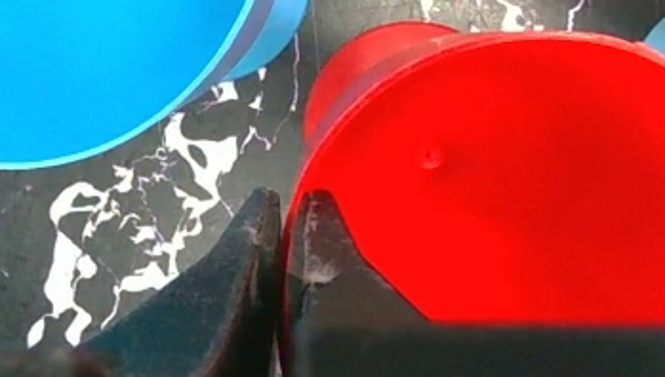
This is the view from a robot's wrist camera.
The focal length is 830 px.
Operator: What distance separates point (33,10) from the camera? Tell me briefly.
Robot: 19.6 cm, roughly.
Operator: So how far away from us is point (204,269) in this picture? Tell me briefly.
Robot: 10.4 cm or so.
Operator: 40 cm: is point (101,42) farther than that from the camera?
Robot: no
Operator: Which has the lower depth value, point (18,197) or point (130,124)? Tell me briefly.
Robot: It looks like point (130,124) is nearer.
